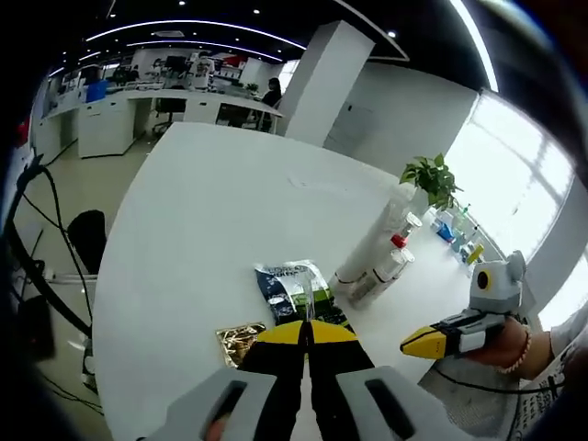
Query: Give the depth of the potted green plant seen at (432, 179) relative to the camera.
Result: 89.1 cm
Query: The spot at (260, 106) and the round white table seen at (184, 231): which of them is farther from the lens?
Result: the spot at (260, 106)
Query: Give me the range from the camera to the spot at (139, 183).
Result: 31.1 cm
Query: distance camera the spot at (364, 378)
Result: 4.9 cm
Query: distance from camera to the spot at (442, 302)?
Result: 41.6 cm
Query: Which is closer: the spot at (454, 219), the spot at (392, 239)?
Result: the spot at (392, 239)
Query: Depth to the spot at (435, 107), please.
Result: 176.3 cm
